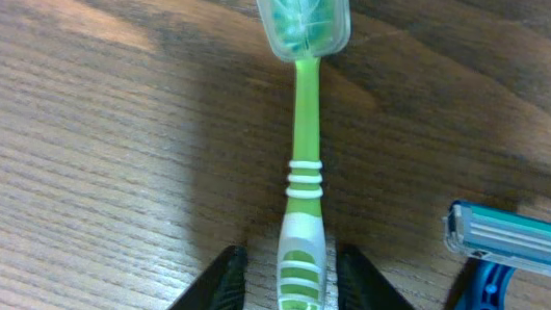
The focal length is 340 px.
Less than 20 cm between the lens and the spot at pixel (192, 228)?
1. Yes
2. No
1. Yes
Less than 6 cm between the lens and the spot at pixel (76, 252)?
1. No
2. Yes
1. No
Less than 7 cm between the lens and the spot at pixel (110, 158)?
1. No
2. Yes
1. No
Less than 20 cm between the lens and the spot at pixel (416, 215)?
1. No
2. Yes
2. Yes
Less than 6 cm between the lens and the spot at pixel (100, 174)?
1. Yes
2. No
2. No
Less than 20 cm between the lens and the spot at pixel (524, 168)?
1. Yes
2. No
1. Yes
